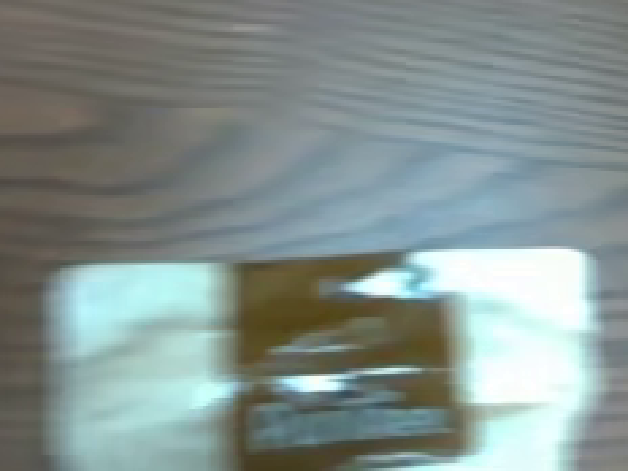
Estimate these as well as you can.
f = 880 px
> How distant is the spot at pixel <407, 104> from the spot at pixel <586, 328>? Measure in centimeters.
About 9 centimeters.
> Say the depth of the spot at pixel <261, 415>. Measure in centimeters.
About 25 centimeters.
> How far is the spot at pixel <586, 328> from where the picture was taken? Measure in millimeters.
About 278 millimeters.
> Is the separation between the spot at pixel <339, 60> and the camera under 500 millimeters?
Yes.
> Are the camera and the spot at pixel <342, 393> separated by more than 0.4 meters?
No.
